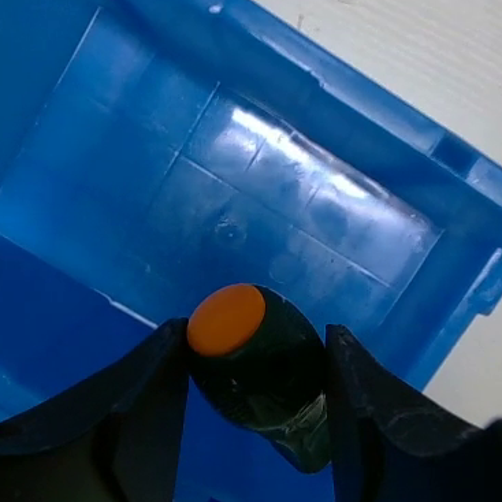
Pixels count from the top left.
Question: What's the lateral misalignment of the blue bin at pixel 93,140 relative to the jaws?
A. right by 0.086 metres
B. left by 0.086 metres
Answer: B

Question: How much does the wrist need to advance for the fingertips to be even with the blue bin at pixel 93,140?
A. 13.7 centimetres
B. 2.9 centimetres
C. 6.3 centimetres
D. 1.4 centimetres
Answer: A

